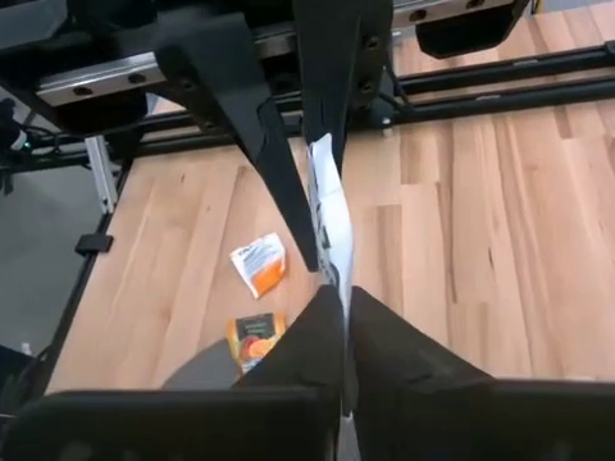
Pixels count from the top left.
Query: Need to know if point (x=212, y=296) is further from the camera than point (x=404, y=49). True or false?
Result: false
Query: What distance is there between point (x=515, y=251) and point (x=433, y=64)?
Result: Estimated: 312 mm.
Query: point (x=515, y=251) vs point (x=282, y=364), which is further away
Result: Looks like point (x=515, y=251).
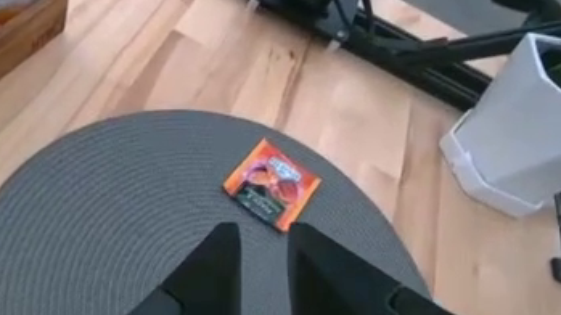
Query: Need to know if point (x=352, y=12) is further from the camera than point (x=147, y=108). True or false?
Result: true
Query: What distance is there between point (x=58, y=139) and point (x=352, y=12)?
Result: Estimated: 389 mm.
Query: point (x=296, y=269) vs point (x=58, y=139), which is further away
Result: Looks like point (x=58, y=139).
